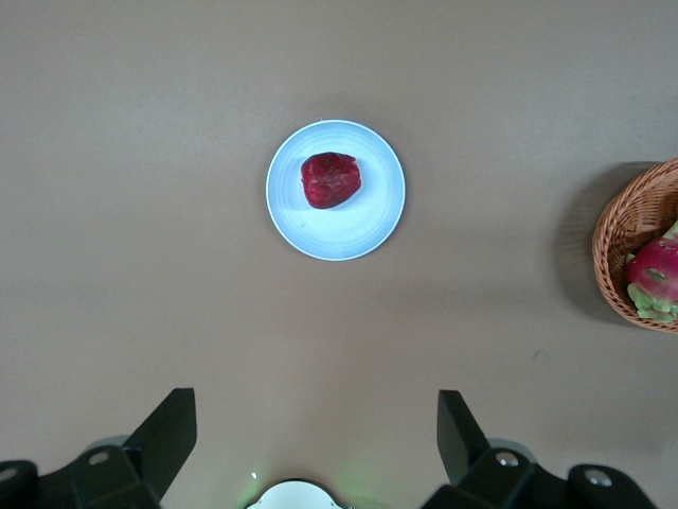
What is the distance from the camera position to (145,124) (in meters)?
0.597

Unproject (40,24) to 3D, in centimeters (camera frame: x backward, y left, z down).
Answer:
(-57.3, 42.3, -32.8)

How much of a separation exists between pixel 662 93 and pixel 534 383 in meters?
0.467

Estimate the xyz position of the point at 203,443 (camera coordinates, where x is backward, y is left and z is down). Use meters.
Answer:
(-0.702, 0.238, 0.318)

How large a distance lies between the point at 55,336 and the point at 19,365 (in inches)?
3.33

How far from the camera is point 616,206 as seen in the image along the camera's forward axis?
0.542m

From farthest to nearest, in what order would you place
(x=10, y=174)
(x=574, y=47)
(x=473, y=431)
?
(x=10, y=174)
(x=574, y=47)
(x=473, y=431)

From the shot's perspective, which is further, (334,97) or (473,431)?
(334,97)

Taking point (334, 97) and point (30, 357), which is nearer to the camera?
point (334, 97)

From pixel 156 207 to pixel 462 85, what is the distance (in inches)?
19.08

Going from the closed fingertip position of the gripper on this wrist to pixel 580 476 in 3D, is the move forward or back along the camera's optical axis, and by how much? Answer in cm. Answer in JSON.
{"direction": "back", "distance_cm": 6.6}

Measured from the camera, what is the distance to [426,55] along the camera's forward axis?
0.572 metres

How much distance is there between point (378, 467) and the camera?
704 millimetres

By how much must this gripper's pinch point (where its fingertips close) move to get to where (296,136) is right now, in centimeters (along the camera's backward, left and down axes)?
(-41.5, 5.5, -23.5)

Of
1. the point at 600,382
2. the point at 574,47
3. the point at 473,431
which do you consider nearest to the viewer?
the point at 473,431

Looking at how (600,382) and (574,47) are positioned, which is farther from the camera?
(600,382)

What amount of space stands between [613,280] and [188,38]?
2.309 feet

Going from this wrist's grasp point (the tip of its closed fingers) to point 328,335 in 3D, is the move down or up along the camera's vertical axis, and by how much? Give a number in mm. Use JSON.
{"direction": "down", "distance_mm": 60}

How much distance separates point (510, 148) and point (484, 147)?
0.037 m

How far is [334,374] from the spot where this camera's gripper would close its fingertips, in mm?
522

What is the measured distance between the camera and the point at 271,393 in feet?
2.232

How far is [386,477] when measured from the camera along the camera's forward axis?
2.325 ft

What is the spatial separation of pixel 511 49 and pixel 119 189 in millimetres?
604

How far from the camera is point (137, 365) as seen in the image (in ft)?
2.213

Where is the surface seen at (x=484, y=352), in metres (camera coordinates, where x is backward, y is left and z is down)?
(-0.659, -0.229, 0.150)

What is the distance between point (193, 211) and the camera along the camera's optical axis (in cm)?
62.2

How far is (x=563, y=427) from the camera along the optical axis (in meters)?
0.683
